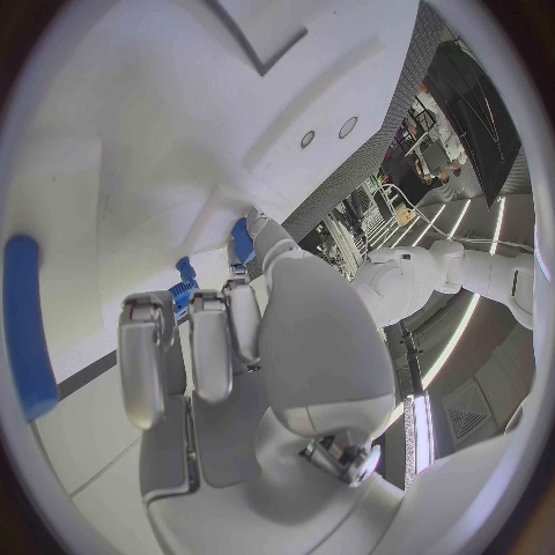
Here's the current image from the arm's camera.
The surface at x=356, y=206 and the surface at x=339, y=153 are 0.587 metres apart.
The surface at x=356, y=206 sits 0.621 metres from the camera.
Of the surface at x=250, y=168 and the surface at x=223, y=135, the one farther from the camera is the surface at x=250, y=168.
Measured point to point, the surface at x=223, y=135 and the surface at x=250, y=168 are 0.033 metres apart.
The distance from the camera to the surface at x=205, y=273 exceeds that to the surface at x=248, y=148 by 0.119 metres.
